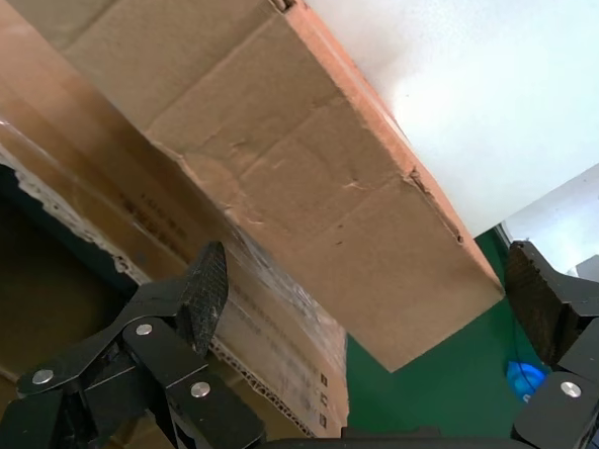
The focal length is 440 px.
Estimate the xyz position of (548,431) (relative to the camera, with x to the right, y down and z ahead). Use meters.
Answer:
(0.043, 0.036, 0.072)

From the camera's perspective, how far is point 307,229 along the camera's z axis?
134 mm

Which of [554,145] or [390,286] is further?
[554,145]

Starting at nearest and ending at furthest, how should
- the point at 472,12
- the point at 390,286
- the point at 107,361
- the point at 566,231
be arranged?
1. the point at 107,361
2. the point at 390,286
3. the point at 472,12
4. the point at 566,231

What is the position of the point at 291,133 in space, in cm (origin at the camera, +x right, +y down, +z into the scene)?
(-0.2, -2.5, 12.2)

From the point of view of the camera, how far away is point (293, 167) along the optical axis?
0.413 feet

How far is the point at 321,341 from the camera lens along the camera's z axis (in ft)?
1.074

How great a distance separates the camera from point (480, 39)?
32.0cm

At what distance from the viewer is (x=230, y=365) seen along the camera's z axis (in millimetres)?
236

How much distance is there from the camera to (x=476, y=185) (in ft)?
1.258

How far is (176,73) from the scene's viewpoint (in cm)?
11.7

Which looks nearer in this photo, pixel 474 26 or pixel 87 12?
pixel 87 12

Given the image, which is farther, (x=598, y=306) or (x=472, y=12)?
(x=472, y=12)

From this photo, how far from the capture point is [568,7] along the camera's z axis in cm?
31.0

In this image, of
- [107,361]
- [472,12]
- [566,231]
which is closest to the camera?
[107,361]

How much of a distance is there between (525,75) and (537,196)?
116 mm

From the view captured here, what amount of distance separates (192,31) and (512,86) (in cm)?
30.5

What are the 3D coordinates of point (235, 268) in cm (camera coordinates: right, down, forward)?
(-4.0, 2.8, 28.4)

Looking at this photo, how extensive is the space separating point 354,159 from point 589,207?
0.845 metres

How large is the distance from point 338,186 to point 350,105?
2.3 centimetres

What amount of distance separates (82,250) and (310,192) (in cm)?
42.5

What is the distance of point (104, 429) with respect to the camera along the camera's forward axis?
102 millimetres

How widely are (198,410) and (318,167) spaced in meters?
0.071
